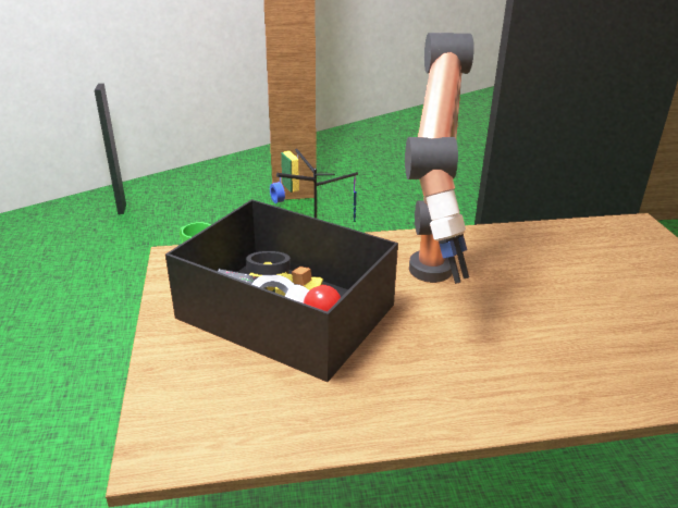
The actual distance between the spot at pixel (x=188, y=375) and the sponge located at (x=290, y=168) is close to 0.62 m.
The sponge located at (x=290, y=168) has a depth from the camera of 1.63 m.
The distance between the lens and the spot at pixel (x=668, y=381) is 1.26 m.
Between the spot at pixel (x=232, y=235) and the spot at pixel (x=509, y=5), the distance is 1.25 m.
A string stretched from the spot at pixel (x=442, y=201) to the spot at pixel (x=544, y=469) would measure 1.18 m.
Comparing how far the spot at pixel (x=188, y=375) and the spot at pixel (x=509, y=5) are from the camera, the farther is the spot at pixel (x=509, y=5).
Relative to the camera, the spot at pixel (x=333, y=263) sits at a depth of 1.50 m.
